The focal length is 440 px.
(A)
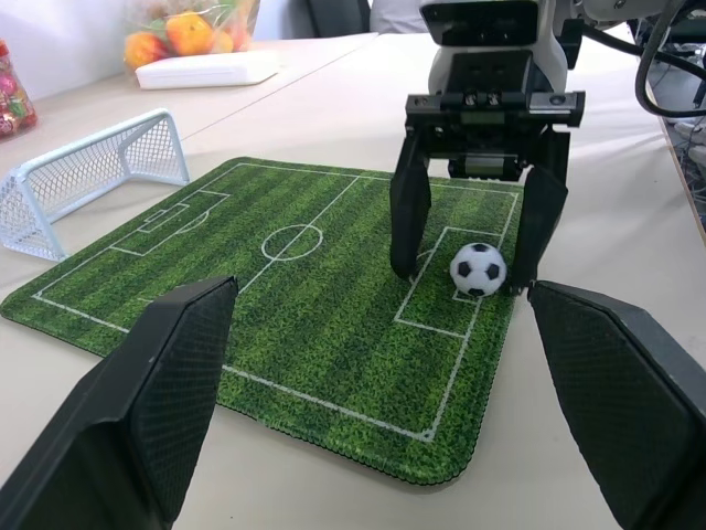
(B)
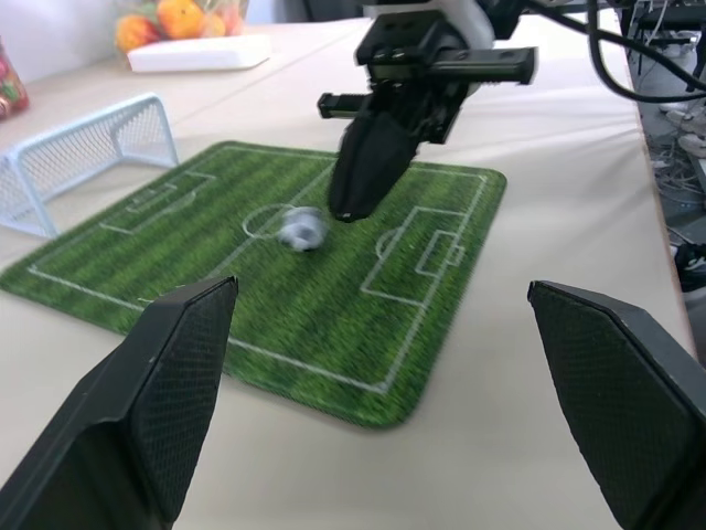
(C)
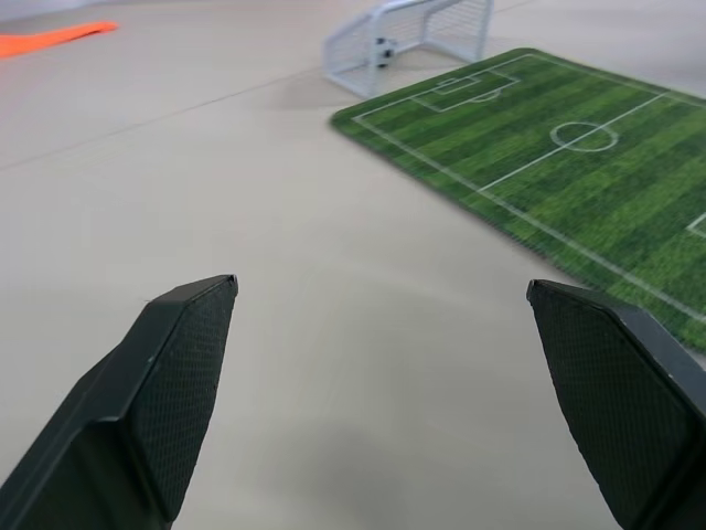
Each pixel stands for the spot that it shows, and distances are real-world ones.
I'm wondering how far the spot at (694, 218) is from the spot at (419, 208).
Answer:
0.121 m
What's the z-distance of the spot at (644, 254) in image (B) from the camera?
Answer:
0.207 m
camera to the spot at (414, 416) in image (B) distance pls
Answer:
0.145 m
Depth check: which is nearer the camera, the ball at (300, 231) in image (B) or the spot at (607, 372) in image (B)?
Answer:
The spot at (607, 372) in image (B)
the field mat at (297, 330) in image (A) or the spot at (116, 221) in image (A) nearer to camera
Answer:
The field mat at (297, 330) in image (A)
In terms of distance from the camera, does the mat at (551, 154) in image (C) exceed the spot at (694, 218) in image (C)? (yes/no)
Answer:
Yes
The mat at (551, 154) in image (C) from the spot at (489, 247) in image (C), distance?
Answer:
0.085 m
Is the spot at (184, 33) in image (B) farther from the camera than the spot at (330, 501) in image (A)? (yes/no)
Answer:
Yes
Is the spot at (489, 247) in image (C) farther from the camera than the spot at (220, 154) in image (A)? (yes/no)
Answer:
No
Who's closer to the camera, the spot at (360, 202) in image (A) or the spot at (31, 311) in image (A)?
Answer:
The spot at (31, 311) in image (A)
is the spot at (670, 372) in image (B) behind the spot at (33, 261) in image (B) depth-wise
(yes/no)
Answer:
No
